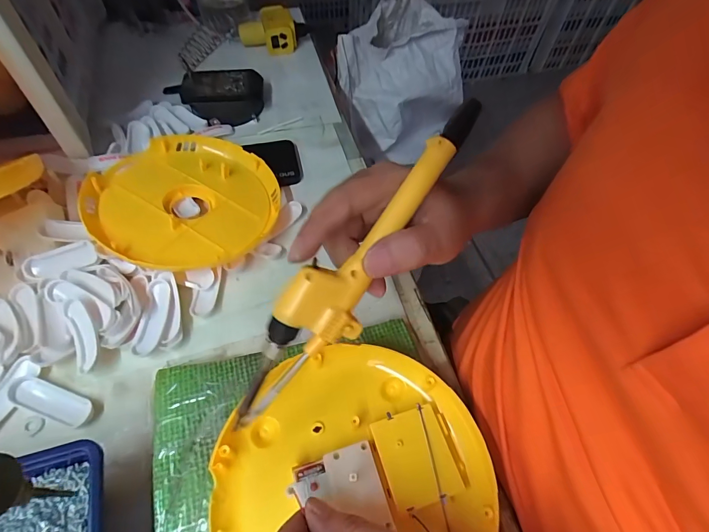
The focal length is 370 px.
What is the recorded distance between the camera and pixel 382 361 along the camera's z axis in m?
0.293

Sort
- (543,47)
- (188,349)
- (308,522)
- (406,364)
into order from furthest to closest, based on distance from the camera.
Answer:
(543,47), (188,349), (406,364), (308,522)

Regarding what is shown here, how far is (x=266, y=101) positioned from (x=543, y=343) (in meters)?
0.490

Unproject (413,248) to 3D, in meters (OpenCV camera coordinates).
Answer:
(0.033, -0.010, 0.207)

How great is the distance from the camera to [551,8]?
1669 millimetres

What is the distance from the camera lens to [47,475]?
0.767 feet

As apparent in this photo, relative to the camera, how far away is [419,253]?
8.20 inches

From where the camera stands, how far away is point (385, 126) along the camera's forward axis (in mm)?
700

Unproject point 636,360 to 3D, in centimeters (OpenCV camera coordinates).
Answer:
(14.4, 4.8, 18.9)

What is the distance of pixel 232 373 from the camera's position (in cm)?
30.7

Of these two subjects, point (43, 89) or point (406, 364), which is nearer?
point (406, 364)

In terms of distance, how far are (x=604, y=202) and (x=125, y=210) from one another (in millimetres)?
402

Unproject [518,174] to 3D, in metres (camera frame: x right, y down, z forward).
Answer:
(0.139, -0.078, 0.315)

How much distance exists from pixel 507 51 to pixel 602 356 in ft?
6.608

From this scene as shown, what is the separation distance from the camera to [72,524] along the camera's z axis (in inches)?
8.74

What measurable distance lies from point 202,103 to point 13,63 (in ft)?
0.627

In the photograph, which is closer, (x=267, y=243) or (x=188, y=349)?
(x=188, y=349)

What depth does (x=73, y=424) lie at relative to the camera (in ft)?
0.952

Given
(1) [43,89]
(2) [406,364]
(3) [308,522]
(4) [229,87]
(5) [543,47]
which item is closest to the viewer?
(3) [308,522]

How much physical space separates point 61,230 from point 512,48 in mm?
2042

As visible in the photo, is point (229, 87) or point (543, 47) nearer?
point (229, 87)

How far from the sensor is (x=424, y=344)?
0.343 m

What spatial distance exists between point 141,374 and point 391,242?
0.837ft
